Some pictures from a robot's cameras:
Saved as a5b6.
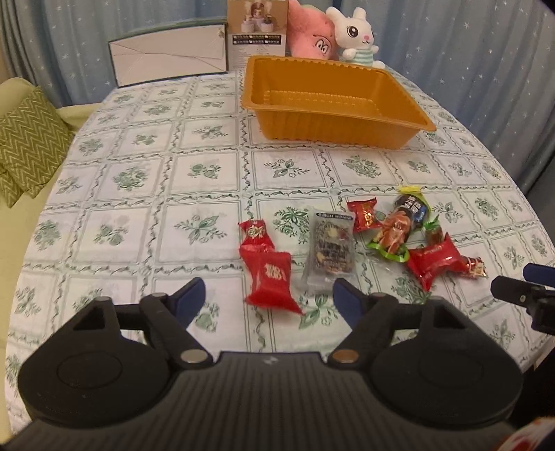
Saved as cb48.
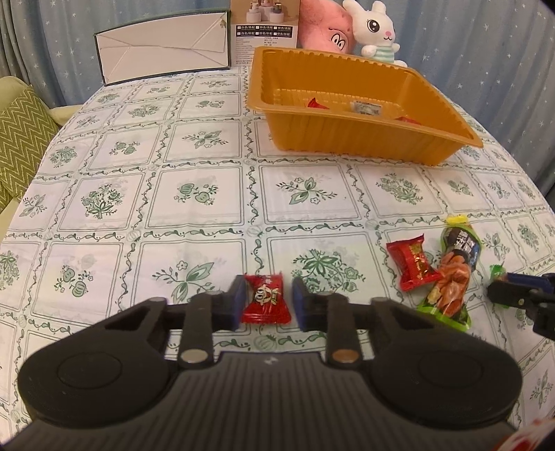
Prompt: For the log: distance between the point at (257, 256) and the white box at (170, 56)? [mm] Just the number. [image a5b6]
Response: 502

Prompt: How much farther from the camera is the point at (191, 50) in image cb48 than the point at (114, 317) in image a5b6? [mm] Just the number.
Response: 321

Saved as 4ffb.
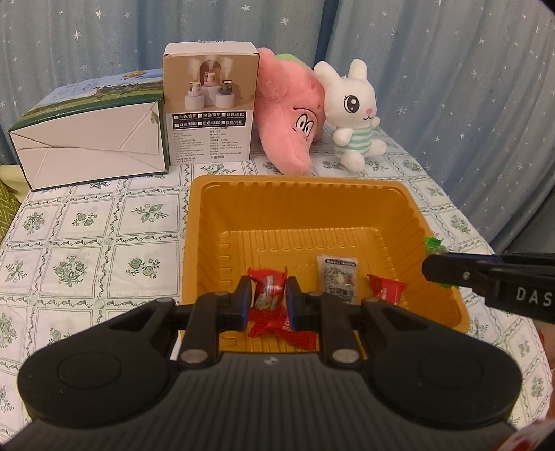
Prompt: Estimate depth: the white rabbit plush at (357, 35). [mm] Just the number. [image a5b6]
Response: 456

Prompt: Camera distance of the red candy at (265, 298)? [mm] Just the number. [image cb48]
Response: 148

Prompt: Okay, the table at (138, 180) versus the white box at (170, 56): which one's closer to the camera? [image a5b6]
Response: table

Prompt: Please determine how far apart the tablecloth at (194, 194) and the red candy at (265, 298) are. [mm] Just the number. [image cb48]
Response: 120

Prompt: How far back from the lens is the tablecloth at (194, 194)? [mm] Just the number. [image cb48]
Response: 222

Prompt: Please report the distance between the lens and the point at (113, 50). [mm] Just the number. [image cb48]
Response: 352

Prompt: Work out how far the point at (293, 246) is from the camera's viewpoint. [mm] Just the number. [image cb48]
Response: 193

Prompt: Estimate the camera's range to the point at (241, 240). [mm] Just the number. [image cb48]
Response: 195

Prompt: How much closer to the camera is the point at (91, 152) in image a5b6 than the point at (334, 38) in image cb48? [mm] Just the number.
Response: 100

